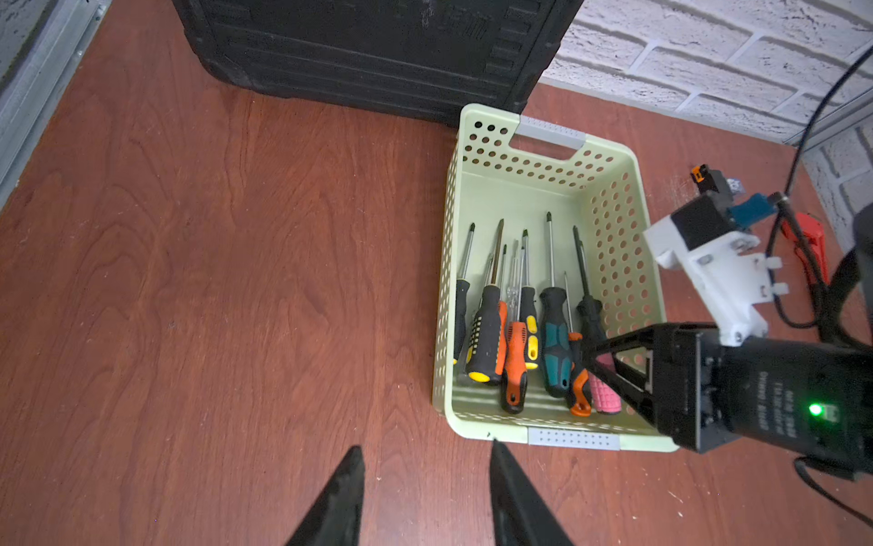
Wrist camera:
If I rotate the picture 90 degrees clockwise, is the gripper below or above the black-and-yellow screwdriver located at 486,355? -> above
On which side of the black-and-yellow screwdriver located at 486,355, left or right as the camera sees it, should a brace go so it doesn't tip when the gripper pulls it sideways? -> left
